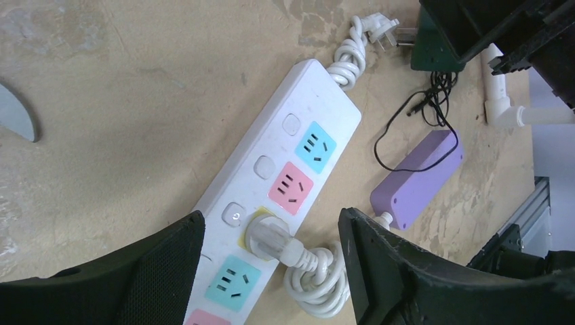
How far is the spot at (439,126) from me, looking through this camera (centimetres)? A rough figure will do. I'd estimate 41 cm.
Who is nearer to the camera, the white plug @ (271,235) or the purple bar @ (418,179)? The white plug is in front.
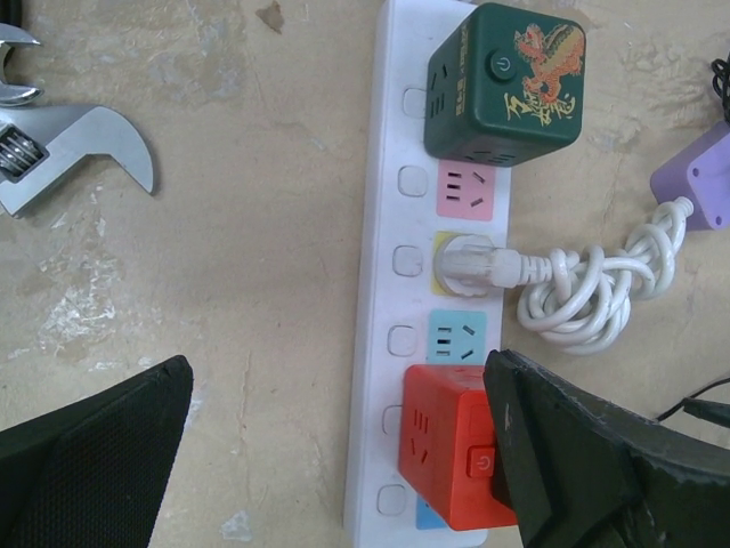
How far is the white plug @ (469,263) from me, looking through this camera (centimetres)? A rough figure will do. I'd estimate 24 cm.
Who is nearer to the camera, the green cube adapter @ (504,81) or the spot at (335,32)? The green cube adapter @ (504,81) is in front.
